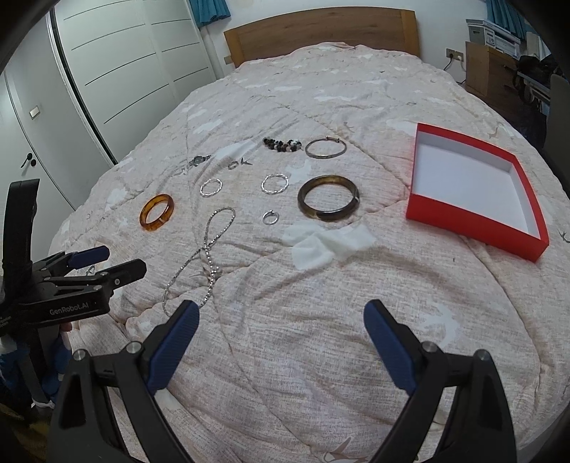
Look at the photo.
Tell me the distance from the viewpoint to the empty red box at (463, 181). Give it in centimeters. Answer in JSON. Answer: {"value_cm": 23}
If I drew a straight line from pixel (412, 287) to the empty red box at (463, 181), how long would it be, in centimeters? Answer in JSON. Answer: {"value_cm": 21}
Which is further off, pixel (393, 235) or pixel (412, 287)? Answer in JSON. Answer: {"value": "pixel (393, 235)"}
What's the camera's distance to pixel (110, 189), in centimeters? Answer in JSON. Answer: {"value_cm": 49}
When you look at this picture and think about how far things are from the camera, which would you say is nearer, pixel (415, 110) or pixel (151, 87)? Answer in JSON. Answer: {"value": "pixel (415, 110)"}
Tell me which of pixel (444, 177) and pixel (166, 90) sits nearer to the lens. Answer in JSON. Answer: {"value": "pixel (444, 177)"}
Judging from the image, how far is pixel (415, 110) from pixel (393, 235), in centimeters? Answer in JSON. Answer: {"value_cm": 43}
Kindly provide the distance between pixel (444, 177) and pixel (110, 189). Give it in centimeters. Answer in JSON. Answer: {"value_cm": 79}
